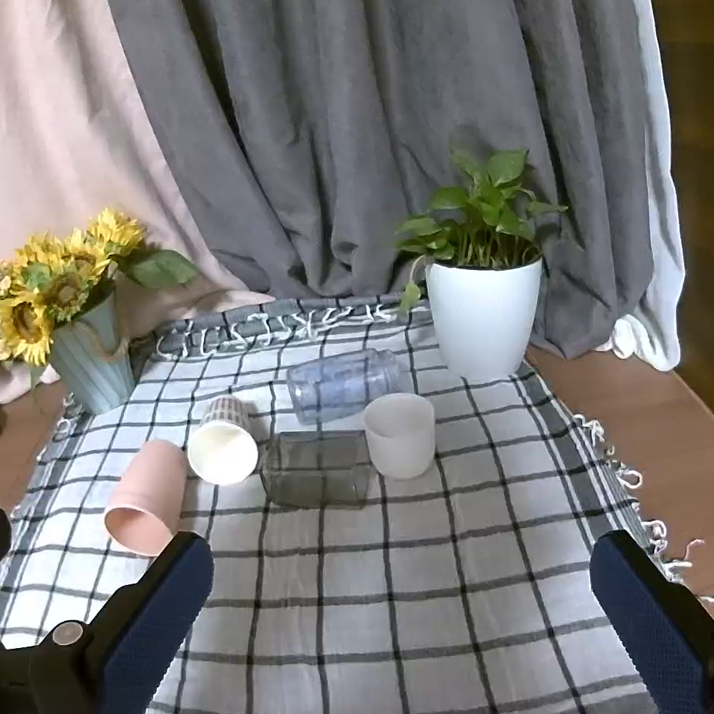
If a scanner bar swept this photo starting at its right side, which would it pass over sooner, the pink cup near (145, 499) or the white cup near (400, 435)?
The white cup.
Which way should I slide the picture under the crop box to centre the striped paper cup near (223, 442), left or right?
Right.
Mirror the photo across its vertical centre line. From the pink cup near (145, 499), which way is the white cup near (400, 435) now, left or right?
Left.
